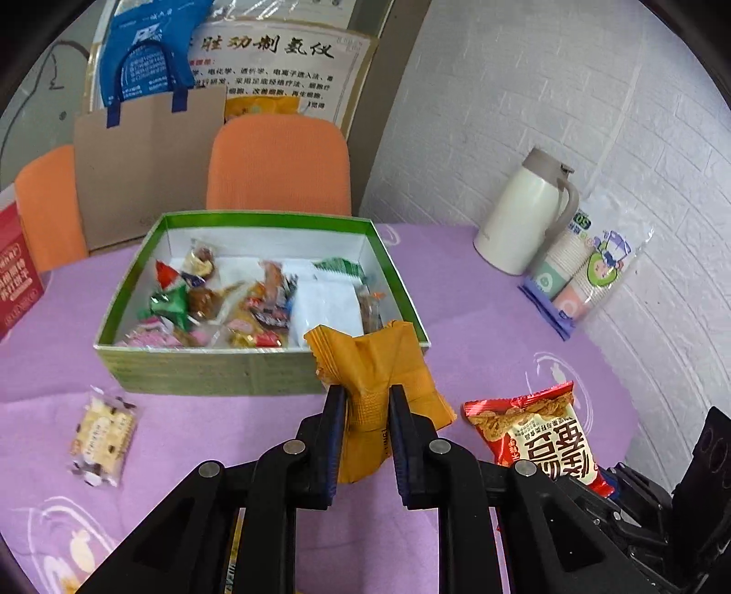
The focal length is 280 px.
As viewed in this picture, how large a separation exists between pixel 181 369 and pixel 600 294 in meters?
0.594

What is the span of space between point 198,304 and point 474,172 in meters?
0.707

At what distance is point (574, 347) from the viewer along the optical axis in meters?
0.424

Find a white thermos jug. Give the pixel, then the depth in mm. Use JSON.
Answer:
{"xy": [526, 215], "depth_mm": 441}

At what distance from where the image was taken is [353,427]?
11.3 cm

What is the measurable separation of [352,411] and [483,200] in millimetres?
696

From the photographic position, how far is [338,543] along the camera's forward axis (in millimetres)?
162

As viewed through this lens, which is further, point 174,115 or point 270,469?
point 174,115

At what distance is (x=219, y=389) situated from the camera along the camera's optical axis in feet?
0.691

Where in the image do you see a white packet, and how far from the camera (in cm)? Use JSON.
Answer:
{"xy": [325, 306], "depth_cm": 23.2}

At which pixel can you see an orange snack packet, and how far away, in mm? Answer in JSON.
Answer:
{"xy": [375, 366], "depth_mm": 122}

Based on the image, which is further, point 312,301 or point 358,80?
point 358,80

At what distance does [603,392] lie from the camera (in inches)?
14.13

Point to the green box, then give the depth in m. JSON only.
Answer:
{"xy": [206, 370], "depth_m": 0.186}

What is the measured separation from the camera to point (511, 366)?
1.125 feet

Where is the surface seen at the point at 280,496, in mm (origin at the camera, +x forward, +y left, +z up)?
(55, 21, -42)

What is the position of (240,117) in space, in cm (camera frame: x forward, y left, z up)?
(47.3, 29.3, 46.9)

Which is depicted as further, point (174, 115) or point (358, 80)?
point (358, 80)

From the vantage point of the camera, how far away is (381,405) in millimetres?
113

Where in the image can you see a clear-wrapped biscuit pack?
[103, 432]

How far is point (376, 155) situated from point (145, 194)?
0.851 m

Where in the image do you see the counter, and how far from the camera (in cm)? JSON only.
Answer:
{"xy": [480, 311], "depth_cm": 40.7}

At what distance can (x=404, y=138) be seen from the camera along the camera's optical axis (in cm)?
83.0
